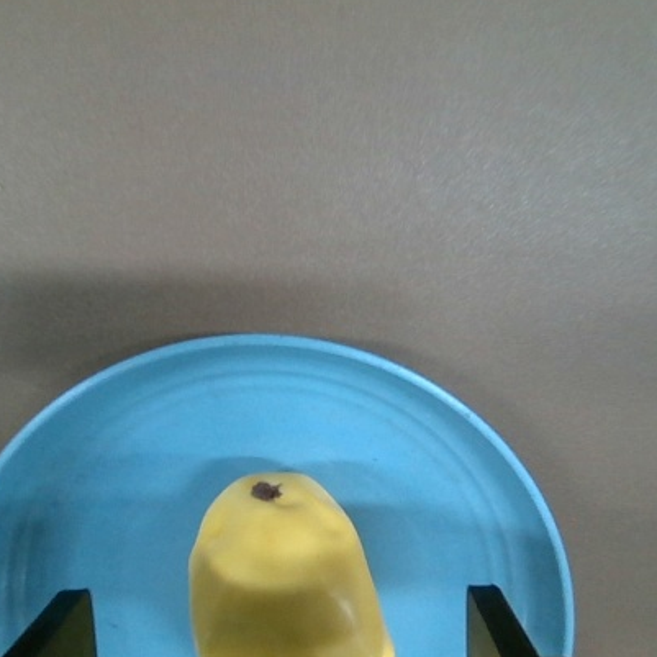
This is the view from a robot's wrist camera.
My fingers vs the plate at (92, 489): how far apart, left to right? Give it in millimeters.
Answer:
Close to 62mm to the left.
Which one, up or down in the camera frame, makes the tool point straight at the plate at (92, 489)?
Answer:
Up, in the camera frame.
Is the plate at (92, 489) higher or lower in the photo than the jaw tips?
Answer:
In the photo, the plate at (92, 489) appears higher than the jaw tips.
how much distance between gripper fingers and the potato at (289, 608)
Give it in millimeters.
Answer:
About 14mm.
